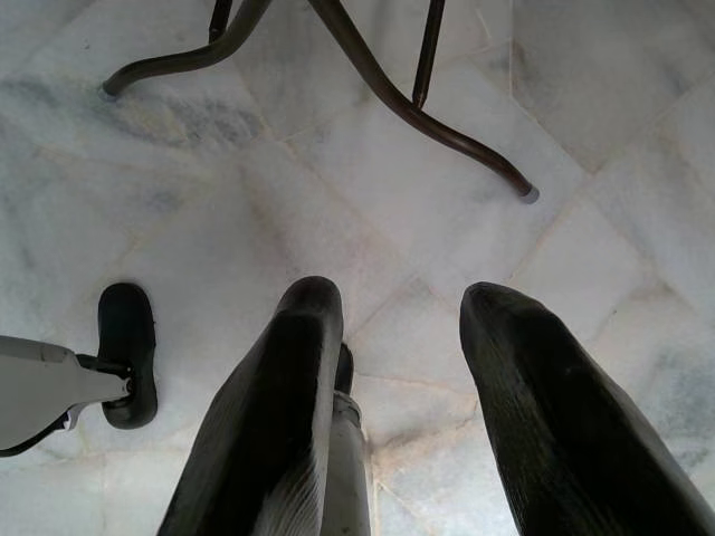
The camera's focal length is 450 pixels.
> Looking at this photo, what's the depth of the surface at (323,250) (inches)? Number only.
25.8
> Depth reading at the surface at (501,232) (inches)? Number only.
26.3
> Camera-to-surface at (202,195) range (inches)? Number only.
25.9
> How far back from the lens is the surface at (644,111) (inches)? Number only.
27.6
> what is distance of the surface at (697,323) to the camera
In inches, please. Number only.
26.2
